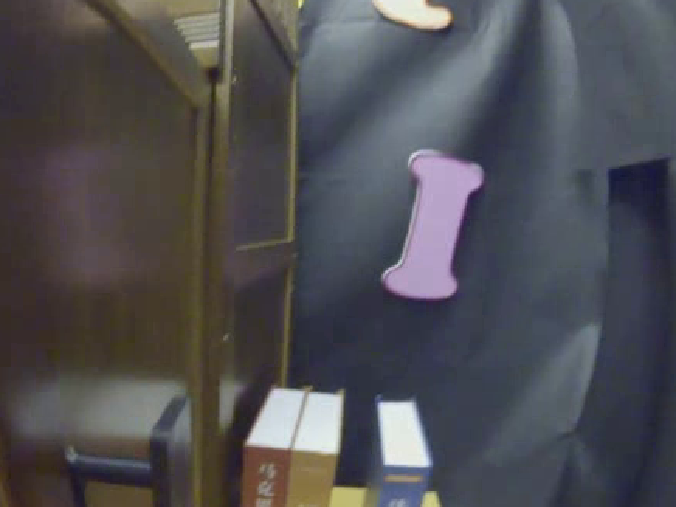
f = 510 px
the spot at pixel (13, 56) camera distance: 95 millimeters
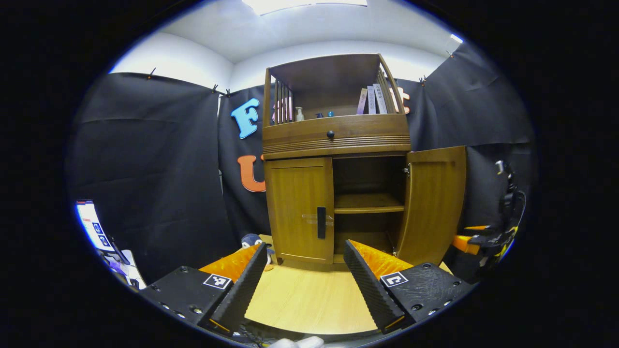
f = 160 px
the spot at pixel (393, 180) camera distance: 641 millimeters
